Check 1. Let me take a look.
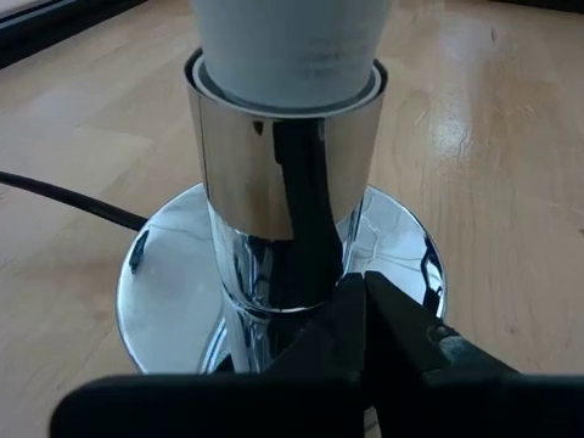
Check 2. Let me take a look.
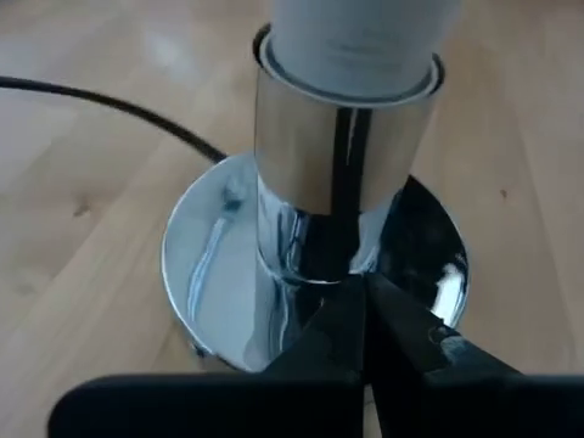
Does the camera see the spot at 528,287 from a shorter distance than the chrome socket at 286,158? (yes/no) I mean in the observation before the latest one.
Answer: no
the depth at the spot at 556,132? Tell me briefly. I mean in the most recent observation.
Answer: The spot at 556,132 is at a depth of 7.7 inches.
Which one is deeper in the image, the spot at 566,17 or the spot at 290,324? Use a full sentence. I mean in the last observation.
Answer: Between the spot at 290,324 and the spot at 566,17, the greater distance from the camera belongs to the spot at 566,17.
